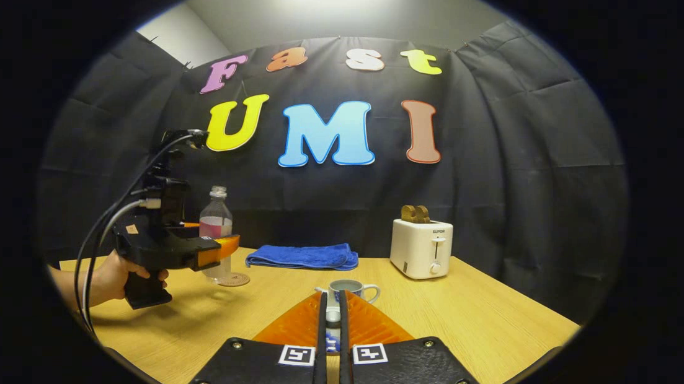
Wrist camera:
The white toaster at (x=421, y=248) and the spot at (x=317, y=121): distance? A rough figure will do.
63 cm

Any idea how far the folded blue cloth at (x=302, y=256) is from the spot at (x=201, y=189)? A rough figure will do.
58 cm

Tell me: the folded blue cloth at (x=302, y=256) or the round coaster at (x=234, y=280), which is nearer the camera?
the round coaster

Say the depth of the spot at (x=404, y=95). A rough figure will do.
75 cm

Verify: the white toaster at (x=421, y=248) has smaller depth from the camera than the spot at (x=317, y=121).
yes

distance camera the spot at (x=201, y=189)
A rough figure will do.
72 cm

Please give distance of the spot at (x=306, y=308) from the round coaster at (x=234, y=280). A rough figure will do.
40 cm

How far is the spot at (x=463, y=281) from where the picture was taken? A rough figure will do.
40 cm

